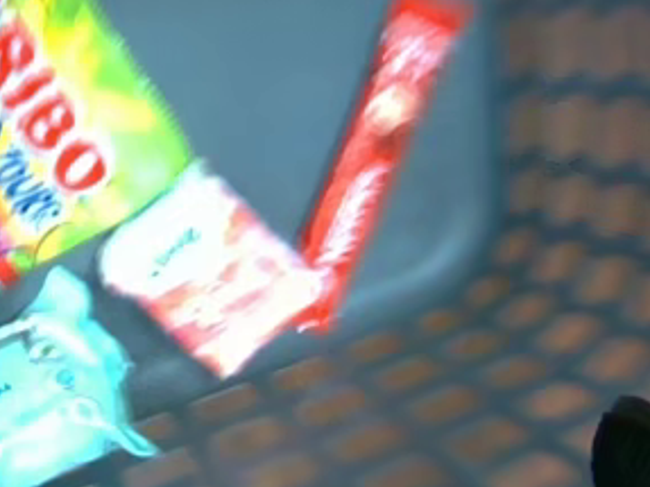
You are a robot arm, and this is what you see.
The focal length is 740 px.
The distance between the lens and the point at (476,207) is 36 centimetres.
The distance from the camera to the point at (177,277) comes out to 29 centimetres.
The distance separating the point at (257,227) and the point at (476,207) is roughly 11 centimetres.
From where the picture was taken, the point at (257,227) is about 30 centimetres away.
The depth offset of the point at (503,266) relative to the point at (236,125) is 6 centimetres.
The point at (7,143) is at a depth of 24 centimetres.
The camera is separated from the point at (281,320) by 32 centimetres.
Between the point at (177,277) and the point at (503,266), the distance is 15 centimetres.
